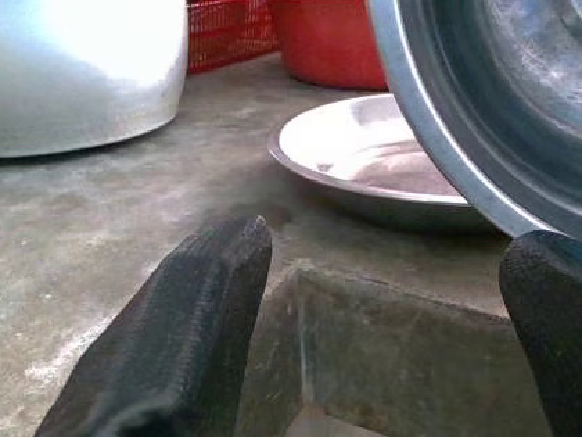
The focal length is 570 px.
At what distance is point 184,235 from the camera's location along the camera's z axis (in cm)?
26.3

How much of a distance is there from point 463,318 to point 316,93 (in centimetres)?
35.8

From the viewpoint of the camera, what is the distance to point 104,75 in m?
0.354

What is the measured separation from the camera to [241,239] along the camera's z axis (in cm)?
9.0

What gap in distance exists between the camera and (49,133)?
0.357 metres

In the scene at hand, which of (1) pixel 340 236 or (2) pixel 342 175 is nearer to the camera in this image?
(1) pixel 340 236

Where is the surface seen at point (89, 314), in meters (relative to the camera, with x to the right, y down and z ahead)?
(-0.070, 0.033, 0.208)

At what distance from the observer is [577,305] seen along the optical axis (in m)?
0.074

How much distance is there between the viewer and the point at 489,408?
207 mm

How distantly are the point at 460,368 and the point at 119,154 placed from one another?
0.264 meters

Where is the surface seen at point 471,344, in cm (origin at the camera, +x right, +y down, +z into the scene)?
(6.5, 4.5, 19.9)

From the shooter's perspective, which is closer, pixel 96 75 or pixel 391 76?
pixel 391 76

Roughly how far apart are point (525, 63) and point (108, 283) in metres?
0.169

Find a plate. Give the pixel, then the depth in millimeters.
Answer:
[366,154], 337 millimeters

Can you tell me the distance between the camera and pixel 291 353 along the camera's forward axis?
236mm

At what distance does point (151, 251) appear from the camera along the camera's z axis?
24.9 cm

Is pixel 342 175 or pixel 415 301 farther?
pixel 342 175

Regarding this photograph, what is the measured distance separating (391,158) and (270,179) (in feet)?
0.242
